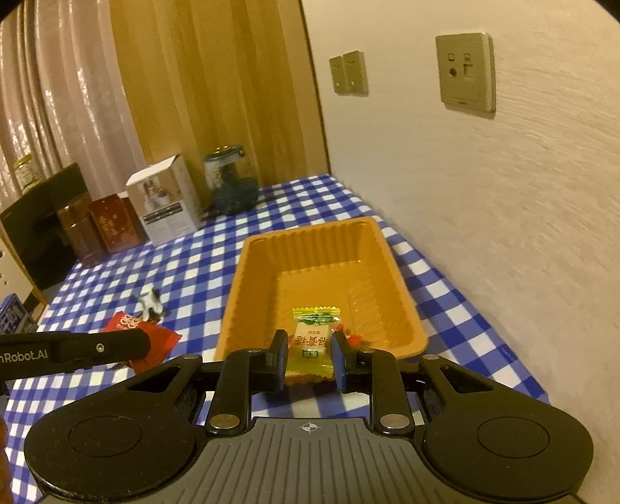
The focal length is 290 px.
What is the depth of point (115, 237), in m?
0.659
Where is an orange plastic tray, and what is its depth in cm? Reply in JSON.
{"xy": [343, 264], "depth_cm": 47.1}
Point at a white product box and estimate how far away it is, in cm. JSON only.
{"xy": [164, 200], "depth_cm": 61.4}
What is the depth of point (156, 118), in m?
0.614
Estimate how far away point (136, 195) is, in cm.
59.0
